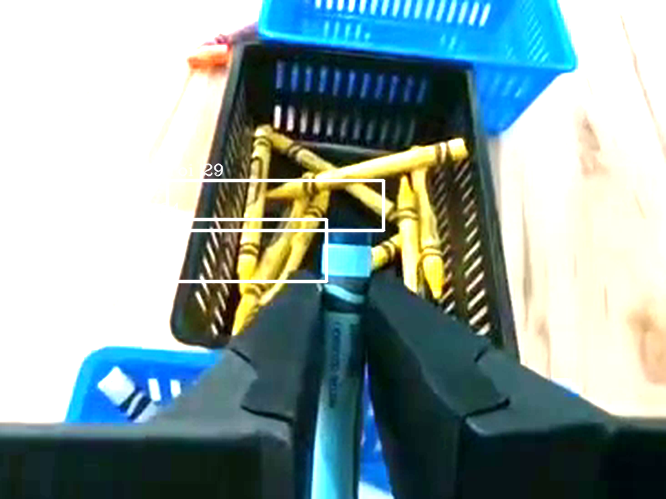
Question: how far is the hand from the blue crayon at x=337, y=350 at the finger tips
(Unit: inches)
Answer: 0.7

